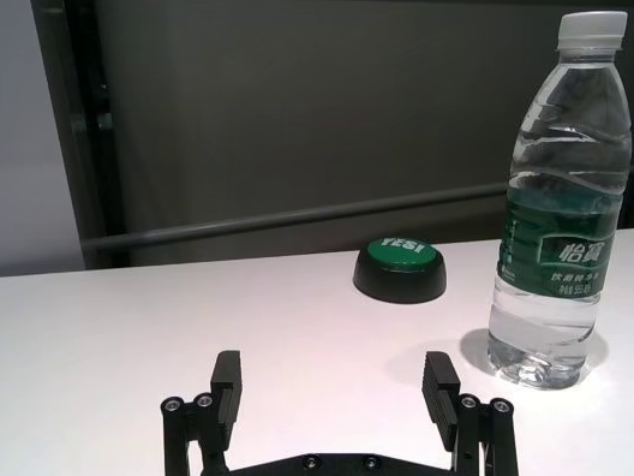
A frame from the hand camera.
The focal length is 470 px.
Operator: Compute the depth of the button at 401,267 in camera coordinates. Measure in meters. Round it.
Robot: approx. 0.41 m
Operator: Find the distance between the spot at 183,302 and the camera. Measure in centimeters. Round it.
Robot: approx. 41 cm
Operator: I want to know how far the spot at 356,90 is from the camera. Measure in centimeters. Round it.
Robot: approx. 91 cm
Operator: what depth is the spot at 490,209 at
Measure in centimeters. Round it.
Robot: approx. 113 cm
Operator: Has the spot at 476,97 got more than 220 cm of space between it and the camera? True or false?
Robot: false
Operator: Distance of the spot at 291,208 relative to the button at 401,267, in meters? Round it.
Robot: approx. 0.57 m
